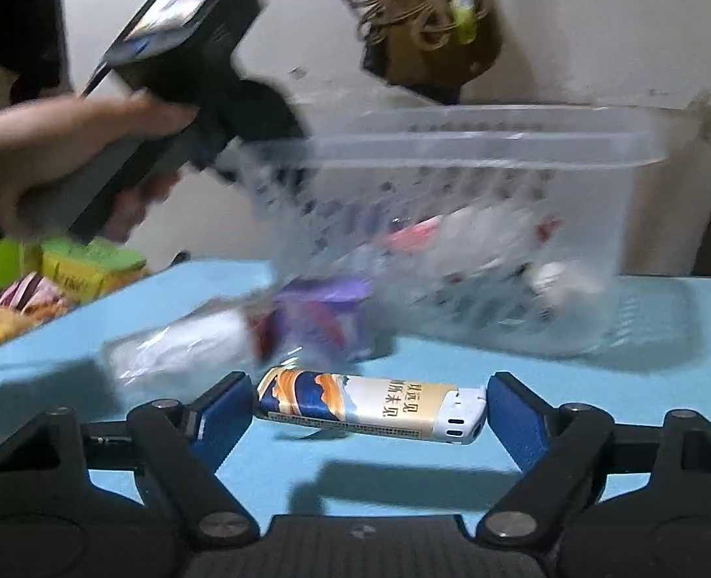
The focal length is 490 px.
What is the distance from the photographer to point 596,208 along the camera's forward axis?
0.24 m

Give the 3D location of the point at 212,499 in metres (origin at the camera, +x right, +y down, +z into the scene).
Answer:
(-0.021, 0.031, 0.064)

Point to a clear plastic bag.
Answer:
(179, 344)

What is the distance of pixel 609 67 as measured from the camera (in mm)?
1029

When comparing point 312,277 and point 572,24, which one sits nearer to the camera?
point 312,277

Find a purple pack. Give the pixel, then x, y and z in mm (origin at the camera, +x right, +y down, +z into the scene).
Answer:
(325, 316), at (-16, 15, 260)

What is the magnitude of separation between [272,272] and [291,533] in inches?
10.82

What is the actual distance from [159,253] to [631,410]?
3.966 ft

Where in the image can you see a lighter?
(369, 407)

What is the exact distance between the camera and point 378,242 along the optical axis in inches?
11.31

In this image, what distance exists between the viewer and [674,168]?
1079 mm

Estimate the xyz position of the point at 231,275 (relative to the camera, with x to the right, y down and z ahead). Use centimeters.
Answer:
(-12.0, -1.2, 46.4)

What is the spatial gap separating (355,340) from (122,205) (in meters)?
0.14

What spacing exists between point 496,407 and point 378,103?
1.08m

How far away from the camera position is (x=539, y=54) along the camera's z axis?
3.404 feet

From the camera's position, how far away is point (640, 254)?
3.786 feet

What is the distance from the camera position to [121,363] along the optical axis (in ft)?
0.67

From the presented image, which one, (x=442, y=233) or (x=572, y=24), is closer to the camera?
(x=442, y=233)

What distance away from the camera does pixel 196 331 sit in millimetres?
219

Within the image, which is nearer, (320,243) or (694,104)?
(320,243)

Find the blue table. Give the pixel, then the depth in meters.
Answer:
(704, 390), 0.205 meters
